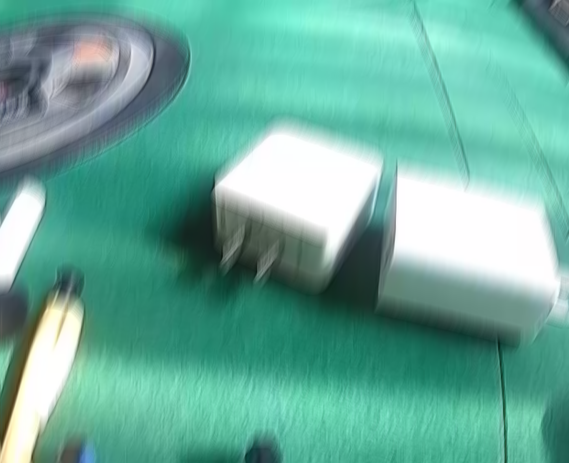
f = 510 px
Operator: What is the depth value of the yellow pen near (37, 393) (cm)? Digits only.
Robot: 12.4
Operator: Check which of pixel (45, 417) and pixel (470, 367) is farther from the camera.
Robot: pixel (470, 367)
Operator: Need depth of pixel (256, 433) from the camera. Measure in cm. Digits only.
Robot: 12.9
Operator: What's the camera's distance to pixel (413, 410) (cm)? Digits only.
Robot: 13.7
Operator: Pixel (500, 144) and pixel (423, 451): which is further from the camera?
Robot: pixel (500, 144)
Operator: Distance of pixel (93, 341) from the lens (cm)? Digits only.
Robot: 14.5
